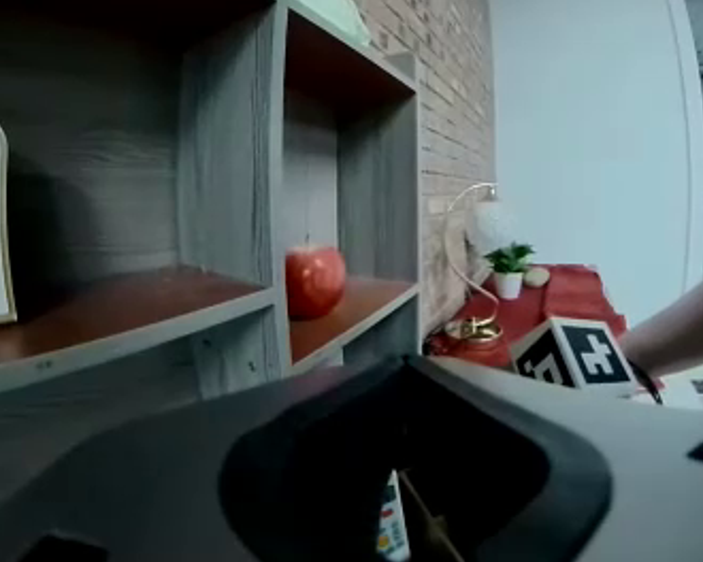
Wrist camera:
Is the spot at <388, 269> less than 1100 millimetres out from the lens? True or false? -> True
What's the camera's distance to the spot at <461, 341>? Report lengths in millimeters. Just the number. -> 779
Not the pixel distance, the real one: how far is the spot at <629, 177> from the spot at <461, 341>? Report lengths in millimeters. Just the number. -> 1350
